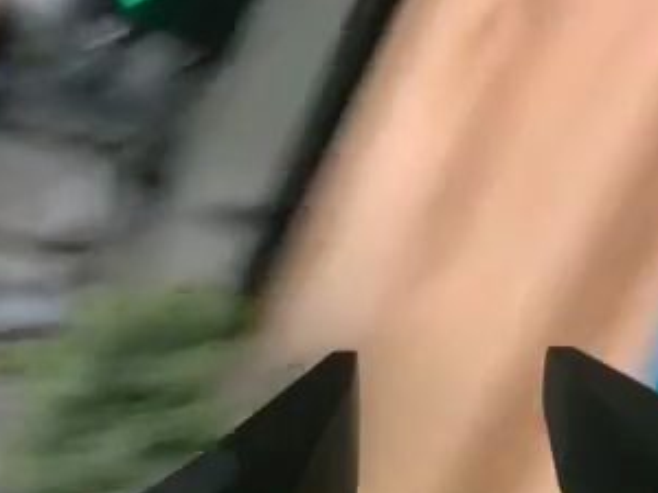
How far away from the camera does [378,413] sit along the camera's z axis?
1.122 ft

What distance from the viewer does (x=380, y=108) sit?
0.401m

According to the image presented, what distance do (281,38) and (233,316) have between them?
226.0 cm

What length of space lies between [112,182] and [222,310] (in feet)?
9.859

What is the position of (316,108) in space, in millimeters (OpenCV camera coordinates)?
(-6, -82, 428)

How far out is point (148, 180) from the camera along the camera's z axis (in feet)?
10.265

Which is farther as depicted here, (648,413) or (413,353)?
(413,353)

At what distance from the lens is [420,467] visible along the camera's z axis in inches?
12.22

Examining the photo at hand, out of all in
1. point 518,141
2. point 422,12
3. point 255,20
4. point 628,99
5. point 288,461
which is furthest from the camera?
point 255,20

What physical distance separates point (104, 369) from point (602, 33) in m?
0.255

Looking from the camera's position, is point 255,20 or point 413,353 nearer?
point 413,353

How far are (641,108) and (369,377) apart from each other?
17.9 centimetres

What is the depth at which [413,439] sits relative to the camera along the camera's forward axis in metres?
0.318

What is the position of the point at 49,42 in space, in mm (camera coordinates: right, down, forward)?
(-1068, -782, 2812)

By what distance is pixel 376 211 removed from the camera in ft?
1.253

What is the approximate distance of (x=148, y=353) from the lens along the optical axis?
0.322 m

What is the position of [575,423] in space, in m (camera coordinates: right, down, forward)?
(0.032, 0.023, 0.088)

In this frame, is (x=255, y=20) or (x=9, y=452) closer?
(x=9, y=452)

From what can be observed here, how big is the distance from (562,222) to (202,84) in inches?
111.15

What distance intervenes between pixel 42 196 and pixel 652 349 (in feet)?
11.257

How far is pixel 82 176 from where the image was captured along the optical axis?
10.921 ft

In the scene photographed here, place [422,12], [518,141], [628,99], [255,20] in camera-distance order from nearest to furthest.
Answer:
[628,99] → [518,141] → [422,12] → [255,20]

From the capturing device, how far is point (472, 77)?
344 millimetres
